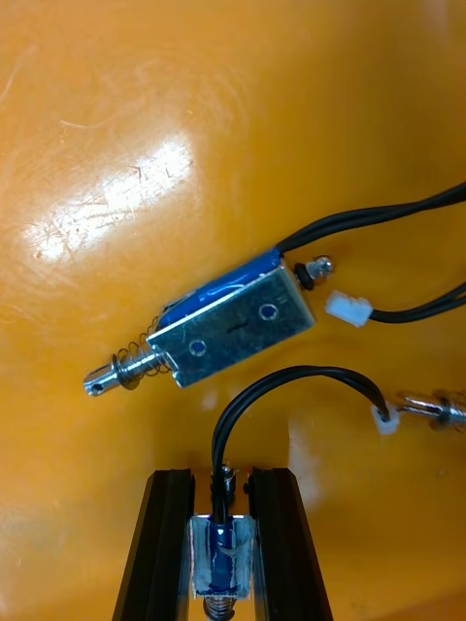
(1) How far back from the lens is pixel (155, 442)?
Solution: 10cm
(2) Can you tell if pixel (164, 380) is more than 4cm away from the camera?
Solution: yes
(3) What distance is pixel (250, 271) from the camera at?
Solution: 7cm
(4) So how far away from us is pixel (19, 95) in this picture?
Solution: 7cm
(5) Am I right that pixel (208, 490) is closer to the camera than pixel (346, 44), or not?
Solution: no
